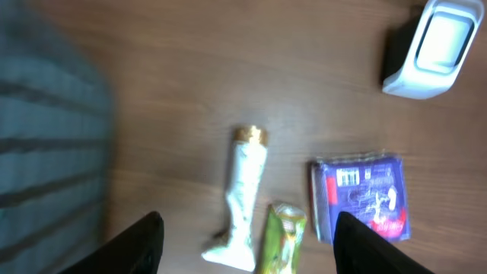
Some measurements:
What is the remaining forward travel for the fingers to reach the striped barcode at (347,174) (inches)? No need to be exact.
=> 9 inches
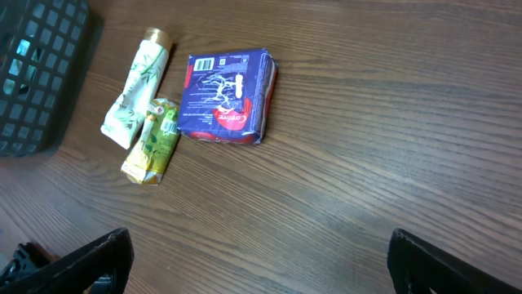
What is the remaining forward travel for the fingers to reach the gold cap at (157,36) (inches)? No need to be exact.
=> 16 inches
